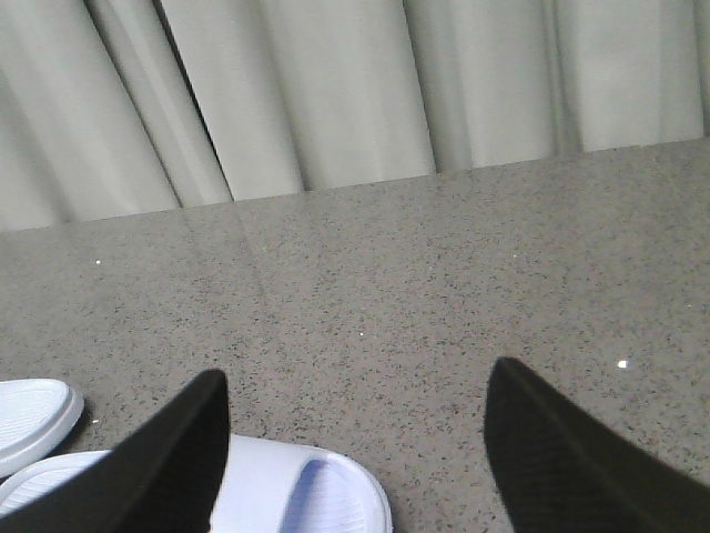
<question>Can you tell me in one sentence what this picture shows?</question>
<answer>Two dark, blurry gripper fingers are in front of a speckled grey-brown surface with white slipper-like items at the lower left and pale, curtain-like folds behind.</answer>
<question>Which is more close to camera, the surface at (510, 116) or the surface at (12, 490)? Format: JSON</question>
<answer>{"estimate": "surface at (12, 490)"}</answer>
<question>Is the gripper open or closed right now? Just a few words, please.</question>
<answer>It is open.</answer>
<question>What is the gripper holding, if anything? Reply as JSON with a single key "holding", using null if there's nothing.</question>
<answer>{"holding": null}</answer>
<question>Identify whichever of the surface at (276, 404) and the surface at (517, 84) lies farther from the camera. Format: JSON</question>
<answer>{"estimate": "surface at (517, 84)"}</answer>
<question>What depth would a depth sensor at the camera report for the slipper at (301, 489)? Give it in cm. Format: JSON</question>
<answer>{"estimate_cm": 28.4}</answer>
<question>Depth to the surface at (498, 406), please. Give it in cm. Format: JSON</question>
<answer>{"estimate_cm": 10.6}</answer>
